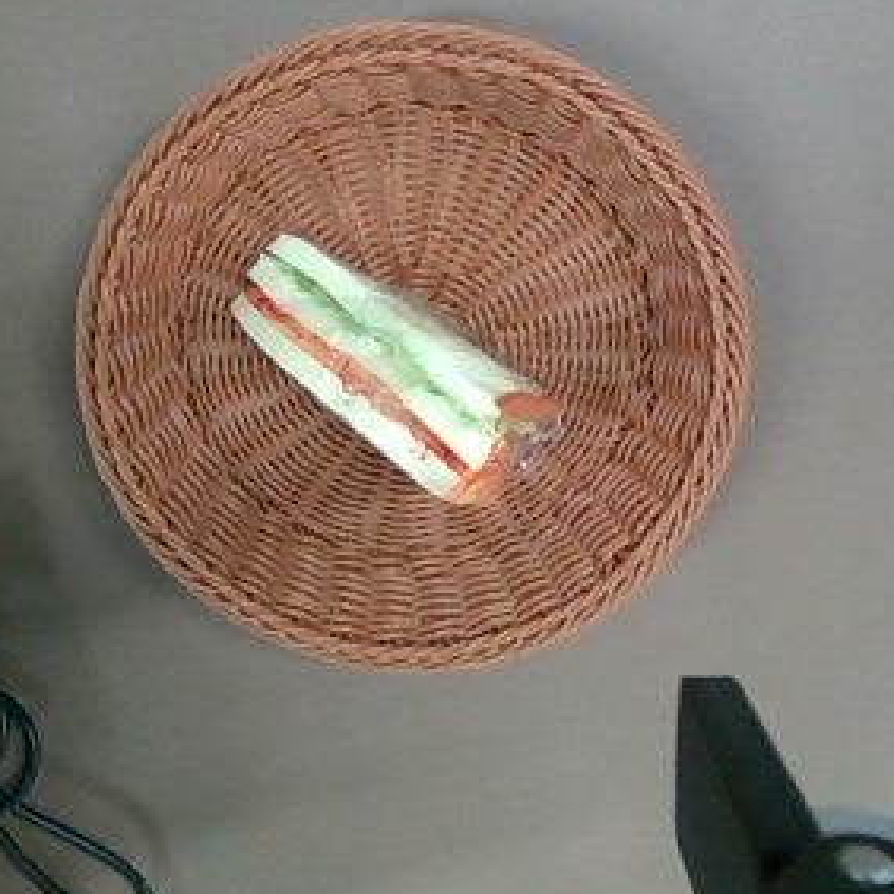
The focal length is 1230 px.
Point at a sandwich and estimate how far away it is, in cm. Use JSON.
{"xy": [391, 369], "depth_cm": 49.3}
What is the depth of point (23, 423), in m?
0.588
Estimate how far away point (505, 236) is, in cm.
56.7
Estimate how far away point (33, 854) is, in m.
0.636
